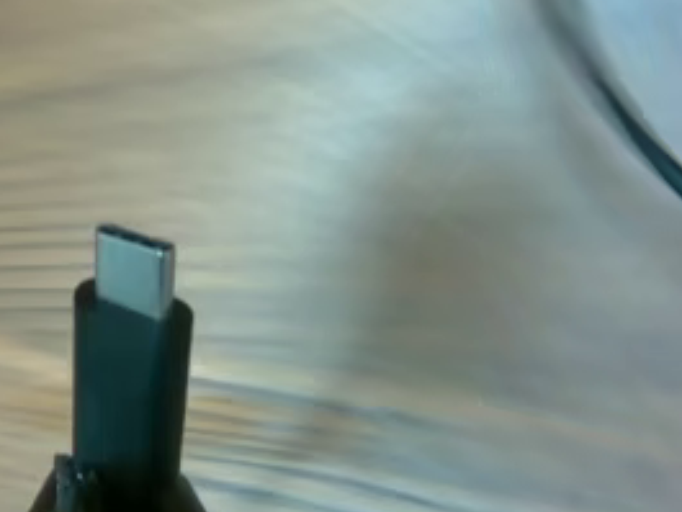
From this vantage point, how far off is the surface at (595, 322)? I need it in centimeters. Its depth is about 24.3 cm.
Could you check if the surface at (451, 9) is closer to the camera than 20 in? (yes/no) yes
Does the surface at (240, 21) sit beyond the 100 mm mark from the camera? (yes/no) yes
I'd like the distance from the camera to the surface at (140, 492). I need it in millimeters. Around 83 mm.
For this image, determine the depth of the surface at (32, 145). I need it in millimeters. About 262 mm.
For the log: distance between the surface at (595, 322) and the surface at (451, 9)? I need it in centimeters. Somewhere around 9.2 cm.
